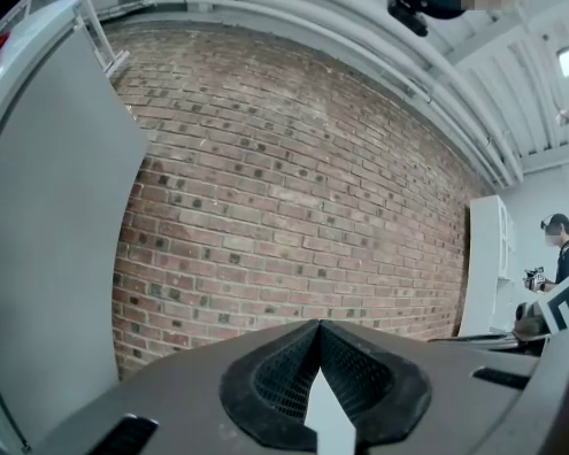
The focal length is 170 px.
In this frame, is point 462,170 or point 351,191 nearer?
point 351,191

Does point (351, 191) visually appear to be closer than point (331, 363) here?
No

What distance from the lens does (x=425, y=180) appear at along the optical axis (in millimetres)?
930

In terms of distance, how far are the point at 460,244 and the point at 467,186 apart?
0.635 meters

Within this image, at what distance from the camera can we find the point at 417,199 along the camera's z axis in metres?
0.888

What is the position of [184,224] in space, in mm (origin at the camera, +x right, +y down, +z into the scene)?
(-376, -14, 628)

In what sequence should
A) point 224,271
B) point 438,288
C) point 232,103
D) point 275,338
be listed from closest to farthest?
1. point 275,338
2. point 224,271
3. point 232,103
4. point 438,288

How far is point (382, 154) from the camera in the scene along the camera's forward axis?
86.1 cm

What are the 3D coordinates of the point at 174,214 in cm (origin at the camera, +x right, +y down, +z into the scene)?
(-41.8, -5.3, 62.4)

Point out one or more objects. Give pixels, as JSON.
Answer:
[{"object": "person", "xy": [563, 256]}]

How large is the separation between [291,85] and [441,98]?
110.7 centimetres

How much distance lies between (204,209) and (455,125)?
193.7cm

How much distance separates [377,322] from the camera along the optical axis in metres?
0.738

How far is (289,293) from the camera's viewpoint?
674mm

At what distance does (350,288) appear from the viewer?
2.391 ft

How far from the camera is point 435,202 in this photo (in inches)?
36.60

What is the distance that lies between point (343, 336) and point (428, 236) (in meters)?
1.189

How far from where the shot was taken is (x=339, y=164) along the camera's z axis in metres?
0.789
